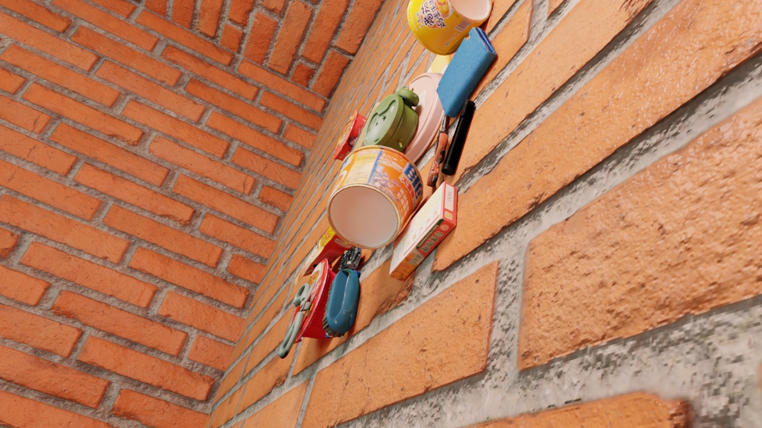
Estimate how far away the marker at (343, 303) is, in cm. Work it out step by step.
Edge pixels: (350, 269), (335, 337)
Physical size across the view ≈ 14.0 cm
Size in the image = √((350 − 335)² + (337 − 269)²) = 70 px
Focal length ≈ 550 px
Distance = focal length × physical size ÷ size in the image = 550 × 14.0 ÷ 70 = 110.0 cm
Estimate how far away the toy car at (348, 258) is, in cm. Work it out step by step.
Edge pixels: (340, 258), (361, 258)
Physical size across the view ≈ 4.3 cm
Size in the image = 361 − 340 = 21 px
Distance = focal length × physical size ÷ size in the image = 550 × 4.3 ÷ 21 = 112.6 cm
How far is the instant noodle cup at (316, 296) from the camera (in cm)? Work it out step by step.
Edge pixels: (327, 260), (309, 338)
Physical size across the view ≈ 17.1 cm
Size in the image = √((327 − 309)² + (338 − 260)²) = 80 px
Distance = focal length × physical size ÷ size in the image = 550 × 17.1 ÷ 80 = 117.6 cm
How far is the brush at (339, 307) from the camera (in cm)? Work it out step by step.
Edge pixels: (349, 269), (335, 337)
Physical size across the view ≈ 13.0 cm
Size in the image = √((349 − 335)² + (337 − 269)²) = 69 px
Distance = focal length × physical size ÷ size in the image = 550 × 13.0 ÷ 69 = 103.6 cm
